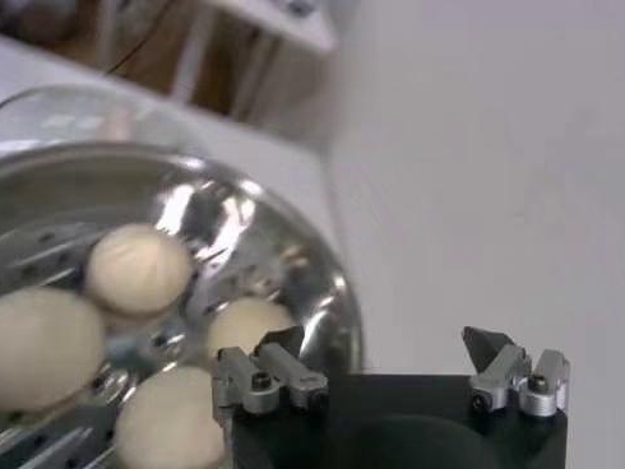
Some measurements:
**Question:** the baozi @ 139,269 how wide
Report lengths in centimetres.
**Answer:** Approximately 7.6 cm.

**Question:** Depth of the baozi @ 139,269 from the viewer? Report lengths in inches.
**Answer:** Approximately 13.2 in.

